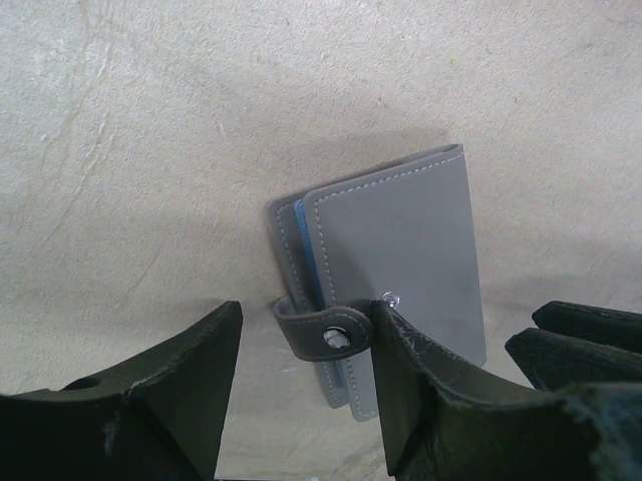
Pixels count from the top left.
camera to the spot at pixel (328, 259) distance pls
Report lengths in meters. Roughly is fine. 0.14m.
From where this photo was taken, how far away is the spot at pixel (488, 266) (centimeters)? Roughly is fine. 19cm.
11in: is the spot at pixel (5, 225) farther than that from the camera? No.
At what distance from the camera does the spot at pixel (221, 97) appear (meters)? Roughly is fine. 0.14m.
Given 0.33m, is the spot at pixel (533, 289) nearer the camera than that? Yes.
